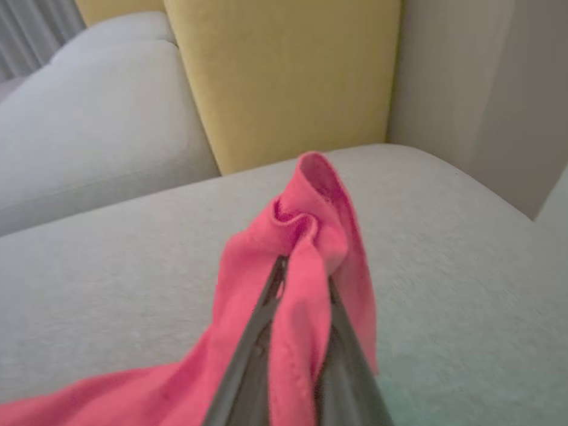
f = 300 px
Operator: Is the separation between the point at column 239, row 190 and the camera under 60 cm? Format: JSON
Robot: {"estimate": true}
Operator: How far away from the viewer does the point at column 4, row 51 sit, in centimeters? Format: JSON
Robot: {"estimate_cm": 281.3}
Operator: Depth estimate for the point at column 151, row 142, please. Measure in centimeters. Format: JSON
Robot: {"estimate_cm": 53.7}
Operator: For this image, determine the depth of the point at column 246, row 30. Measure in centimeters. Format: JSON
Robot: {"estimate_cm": 38.0}
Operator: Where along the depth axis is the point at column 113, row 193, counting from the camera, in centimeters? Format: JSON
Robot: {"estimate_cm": 49.2}
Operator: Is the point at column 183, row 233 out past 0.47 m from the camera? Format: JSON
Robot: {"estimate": false}
